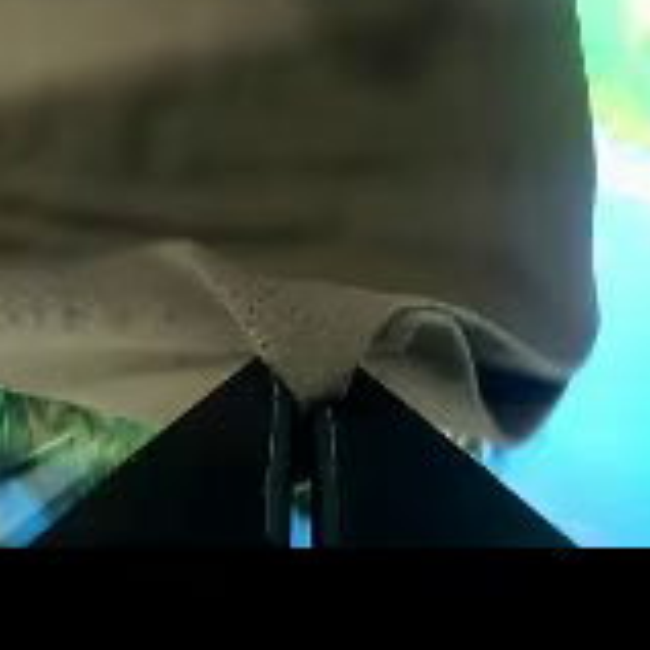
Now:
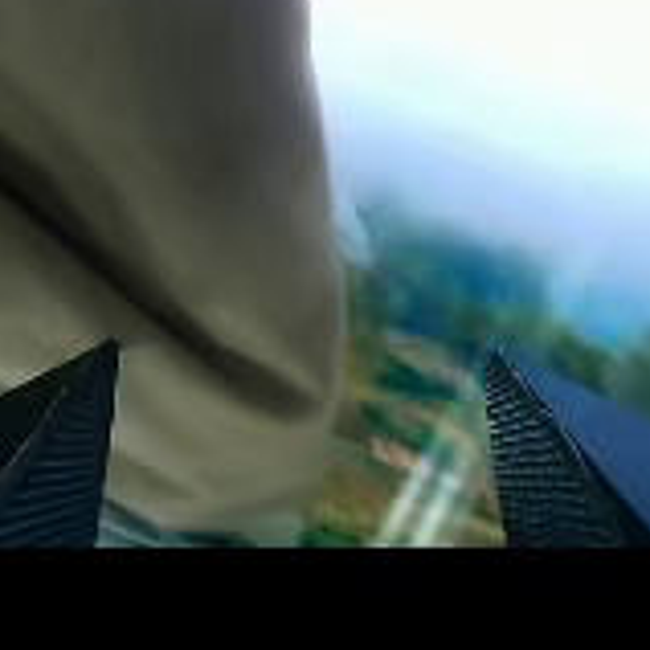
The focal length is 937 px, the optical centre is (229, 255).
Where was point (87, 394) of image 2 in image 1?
moved
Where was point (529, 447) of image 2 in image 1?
moved
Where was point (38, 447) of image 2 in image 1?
on the gripper
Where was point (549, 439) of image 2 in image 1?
on the gripper
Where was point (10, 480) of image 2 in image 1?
on the gripper
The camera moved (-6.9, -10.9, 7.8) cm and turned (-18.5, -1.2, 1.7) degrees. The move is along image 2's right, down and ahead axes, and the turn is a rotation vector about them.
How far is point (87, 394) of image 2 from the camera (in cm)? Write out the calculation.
In image 1: it moved, so can't triangulate
Depth ~ 15.8 cm
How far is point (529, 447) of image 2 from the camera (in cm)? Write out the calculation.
In image 1: it moved, so can't triangulate
Depth ~ 15.4 cm
